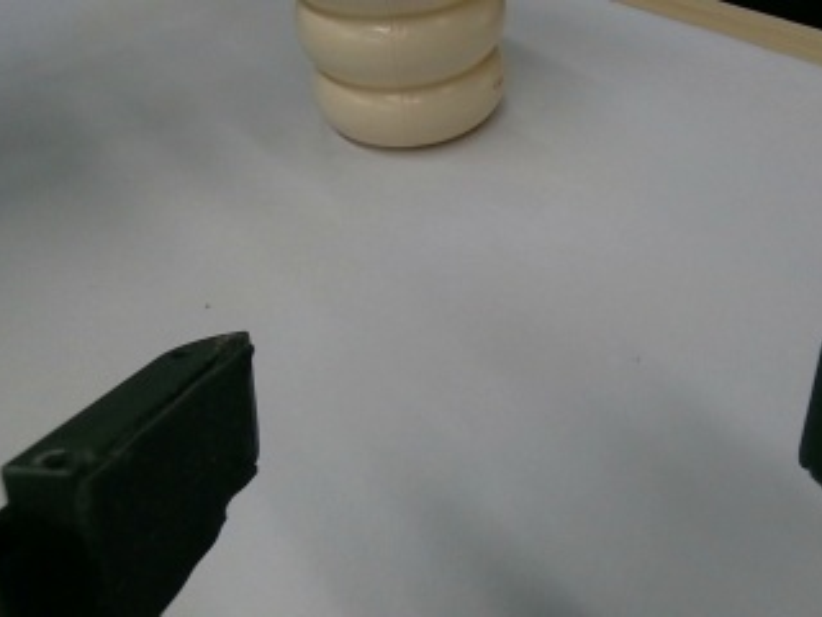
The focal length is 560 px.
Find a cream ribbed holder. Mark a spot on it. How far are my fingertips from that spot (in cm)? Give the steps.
Where the fingertips would meet: at (515, 351), depth ≈ 11.2 cm
Cream ribbed holder: at (407, 57), depth ≈ 24.4 cm
Ahead = object depth - fingertip depth = 24.4 - 11.2 = 13.2 cm
Right of the fingertips ≈ -3.7 cm
Down from the fingertips ≈ -11.9 cm
Straight-line distance = √(ahead² + right² + down²) = √(13.2² + (-3.7)² + (-11.9)²) = 18.2 cm
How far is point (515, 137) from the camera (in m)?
0.288
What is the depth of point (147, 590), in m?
0.063
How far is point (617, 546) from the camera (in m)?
0.156
